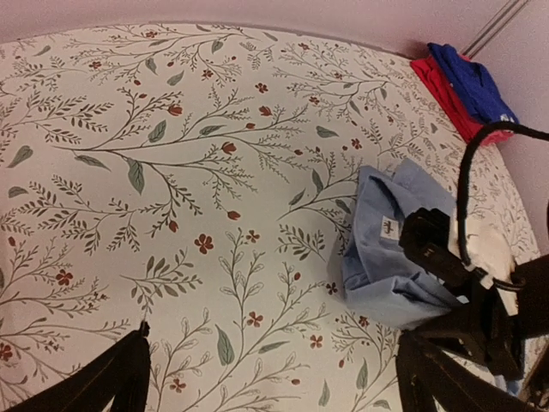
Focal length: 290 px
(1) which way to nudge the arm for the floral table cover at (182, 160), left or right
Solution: Left.
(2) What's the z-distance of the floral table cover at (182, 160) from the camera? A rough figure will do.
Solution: 0.27 m.
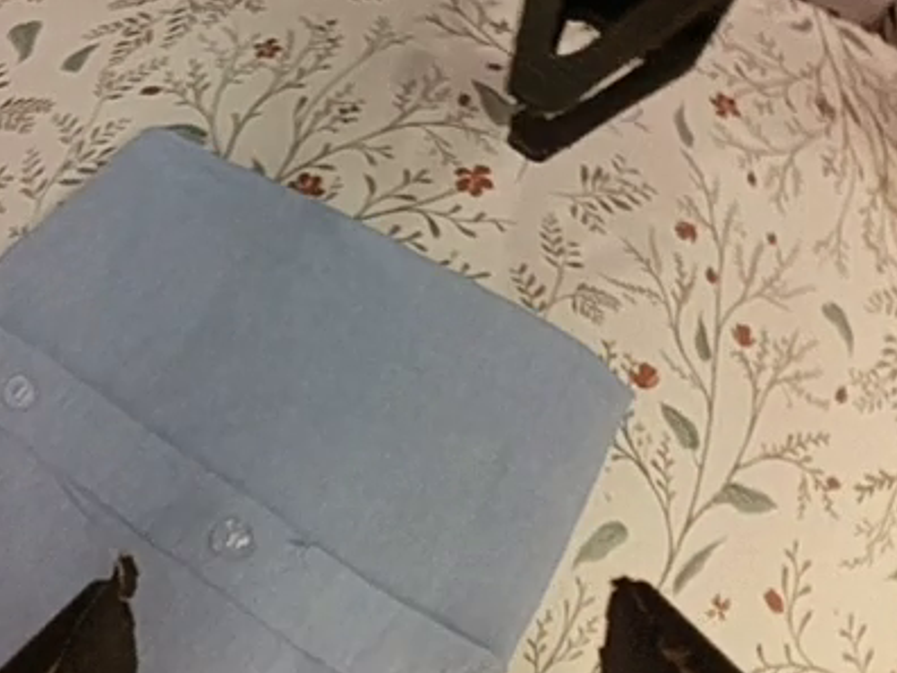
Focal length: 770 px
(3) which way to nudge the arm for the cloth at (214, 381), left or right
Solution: Left.
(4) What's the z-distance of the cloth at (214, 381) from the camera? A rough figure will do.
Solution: 0.26 m.
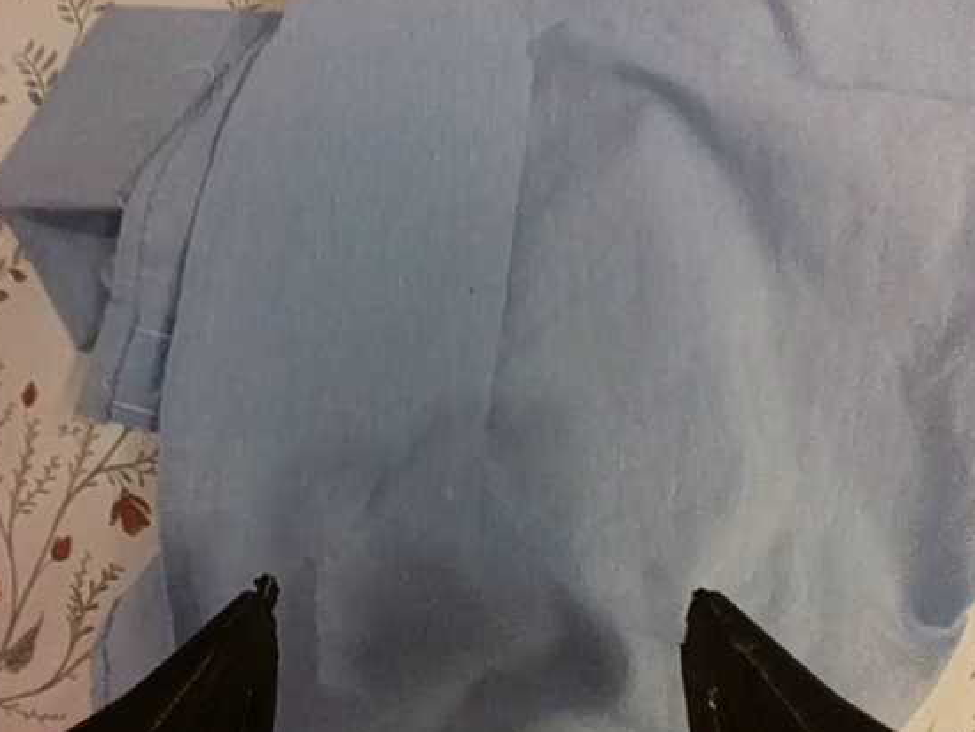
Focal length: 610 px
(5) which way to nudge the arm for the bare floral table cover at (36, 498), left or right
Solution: Left.
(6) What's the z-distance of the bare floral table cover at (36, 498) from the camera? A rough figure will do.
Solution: 0.13 m.
